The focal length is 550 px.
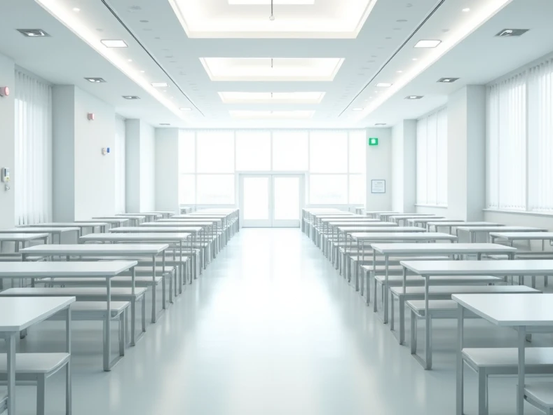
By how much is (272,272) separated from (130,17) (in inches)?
172

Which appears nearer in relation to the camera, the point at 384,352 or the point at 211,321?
the point at 384,352

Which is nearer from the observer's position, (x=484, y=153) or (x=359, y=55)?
(x=359, y=55)

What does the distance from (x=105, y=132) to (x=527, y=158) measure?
9.80 meters

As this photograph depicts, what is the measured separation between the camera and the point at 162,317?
578cm

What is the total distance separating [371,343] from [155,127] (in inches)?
632

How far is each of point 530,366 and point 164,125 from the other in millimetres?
17514

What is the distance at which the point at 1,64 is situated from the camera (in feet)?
29.2

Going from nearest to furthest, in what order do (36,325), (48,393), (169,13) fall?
1. (48,393)
2. (36,325)
3. (169,13)

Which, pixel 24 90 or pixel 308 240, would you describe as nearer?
pixel 24 90

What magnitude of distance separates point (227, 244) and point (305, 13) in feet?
23.1

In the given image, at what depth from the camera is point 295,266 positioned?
9.78m

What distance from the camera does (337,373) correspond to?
391cm

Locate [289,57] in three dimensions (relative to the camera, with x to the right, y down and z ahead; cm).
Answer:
(24, -267, 974)

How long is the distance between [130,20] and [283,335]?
16.2 ft

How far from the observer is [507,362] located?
2.74 m

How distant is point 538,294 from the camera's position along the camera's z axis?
300 centimetres

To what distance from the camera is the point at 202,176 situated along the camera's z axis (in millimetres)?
20207

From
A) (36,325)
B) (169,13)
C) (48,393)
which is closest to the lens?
(48,393)

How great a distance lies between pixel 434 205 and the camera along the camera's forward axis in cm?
1556

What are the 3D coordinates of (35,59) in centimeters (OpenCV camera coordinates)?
(-413, -254, 940)

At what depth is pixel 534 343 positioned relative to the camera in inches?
184

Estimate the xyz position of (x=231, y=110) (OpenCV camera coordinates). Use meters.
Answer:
(-1.29, -2.79, 15.81)
